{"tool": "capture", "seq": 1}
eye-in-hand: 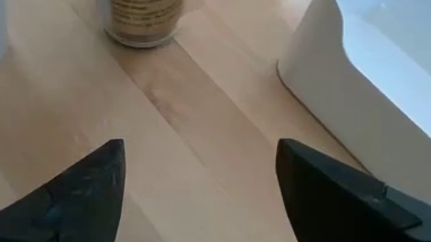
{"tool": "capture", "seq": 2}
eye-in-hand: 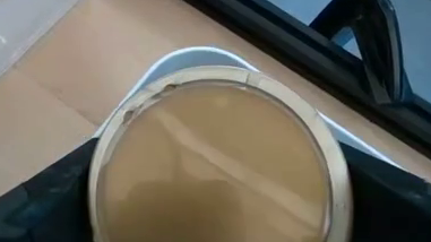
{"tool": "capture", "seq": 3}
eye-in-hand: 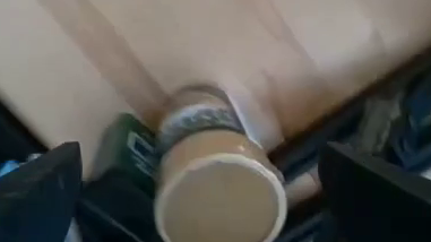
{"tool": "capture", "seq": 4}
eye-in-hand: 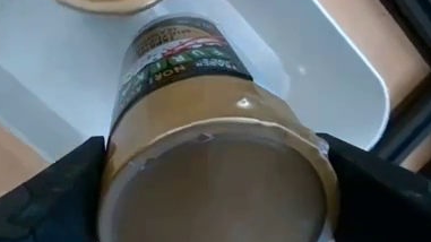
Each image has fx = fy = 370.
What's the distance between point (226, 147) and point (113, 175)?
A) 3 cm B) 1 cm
A
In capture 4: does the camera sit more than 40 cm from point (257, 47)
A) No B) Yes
A
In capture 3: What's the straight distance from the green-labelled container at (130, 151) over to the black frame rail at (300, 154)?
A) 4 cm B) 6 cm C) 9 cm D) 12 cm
D
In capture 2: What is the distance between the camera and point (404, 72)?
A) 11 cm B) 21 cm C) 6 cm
B
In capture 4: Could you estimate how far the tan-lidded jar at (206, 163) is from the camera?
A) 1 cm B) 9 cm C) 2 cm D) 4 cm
B
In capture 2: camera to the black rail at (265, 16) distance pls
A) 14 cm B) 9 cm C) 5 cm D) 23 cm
D
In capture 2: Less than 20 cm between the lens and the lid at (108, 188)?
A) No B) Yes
B
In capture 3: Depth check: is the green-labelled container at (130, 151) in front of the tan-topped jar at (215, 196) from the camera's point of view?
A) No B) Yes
A
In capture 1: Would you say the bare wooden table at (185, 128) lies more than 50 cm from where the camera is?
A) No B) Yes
A
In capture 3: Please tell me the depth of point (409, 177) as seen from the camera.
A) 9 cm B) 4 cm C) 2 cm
A
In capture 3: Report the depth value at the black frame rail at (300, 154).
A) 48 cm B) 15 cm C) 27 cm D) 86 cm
C
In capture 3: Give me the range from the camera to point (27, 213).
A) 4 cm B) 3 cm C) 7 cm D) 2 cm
C
